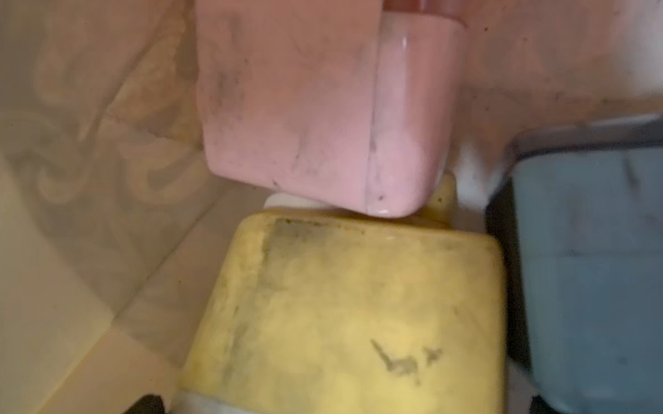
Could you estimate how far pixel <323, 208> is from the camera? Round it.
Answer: about 11cm
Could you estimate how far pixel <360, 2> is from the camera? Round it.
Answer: about 8cm
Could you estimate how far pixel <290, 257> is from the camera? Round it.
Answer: about 10cm
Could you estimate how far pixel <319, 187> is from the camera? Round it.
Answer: about 10cm
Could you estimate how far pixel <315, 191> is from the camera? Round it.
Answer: about 10cm
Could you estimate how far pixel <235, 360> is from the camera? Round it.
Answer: about 9cm
